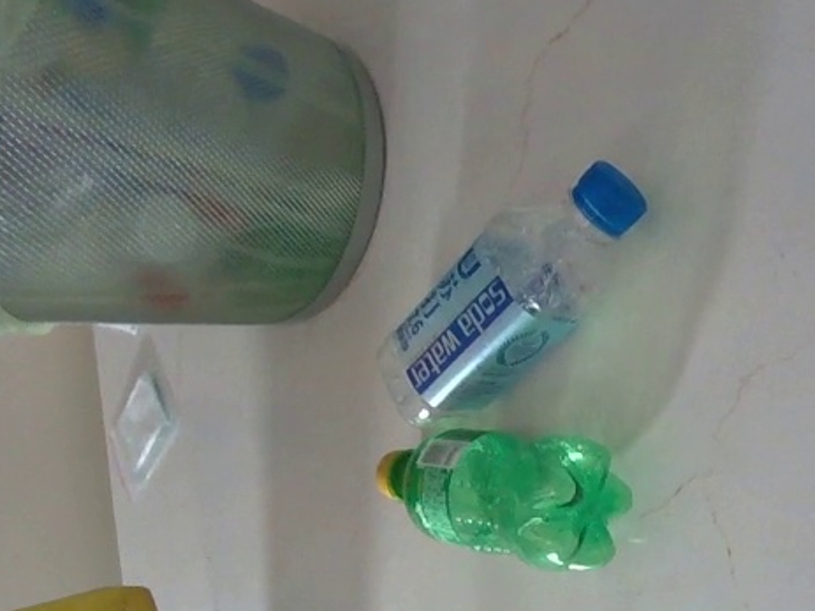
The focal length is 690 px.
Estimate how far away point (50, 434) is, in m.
0.778
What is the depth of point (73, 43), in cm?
30.8
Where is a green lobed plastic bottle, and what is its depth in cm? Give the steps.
Location: (513, 506)
Endpoints: (503, 554), (512, 434)
Apparent span = √((512 - 503)² + (554 - 434)²) = 120 px
Actual span ≈ 5.6 cm
Distance = focal length · actual span / apparent span = 690 · 5.6 / 120 = 32.2 cm
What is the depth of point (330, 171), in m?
0.432
